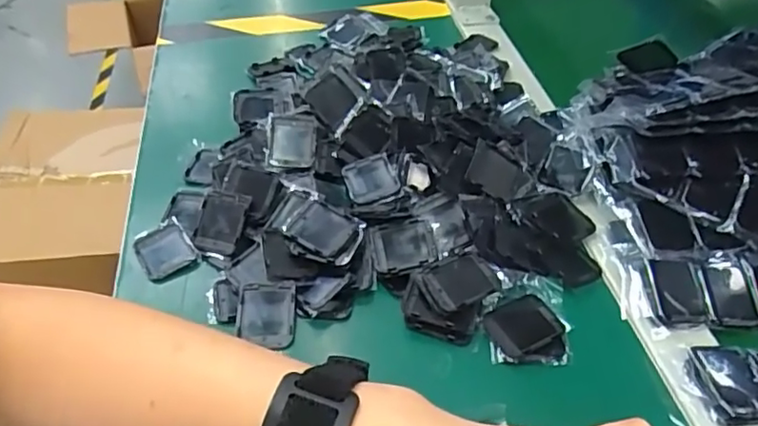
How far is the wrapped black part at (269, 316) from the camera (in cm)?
34.7
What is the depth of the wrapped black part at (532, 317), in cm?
33.9
